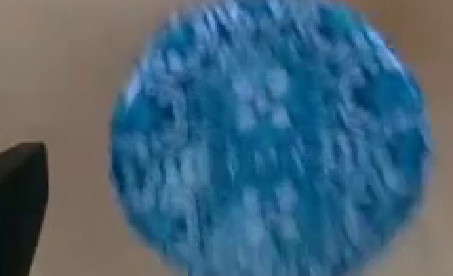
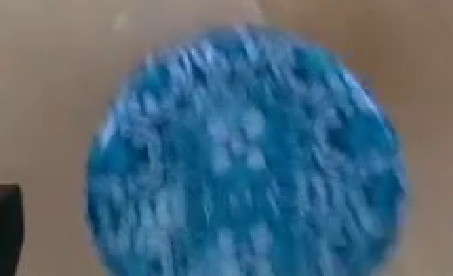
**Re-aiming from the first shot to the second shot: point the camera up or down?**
Up.

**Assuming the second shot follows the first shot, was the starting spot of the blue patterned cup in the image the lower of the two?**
No.

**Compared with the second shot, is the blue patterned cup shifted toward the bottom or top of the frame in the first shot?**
Top.

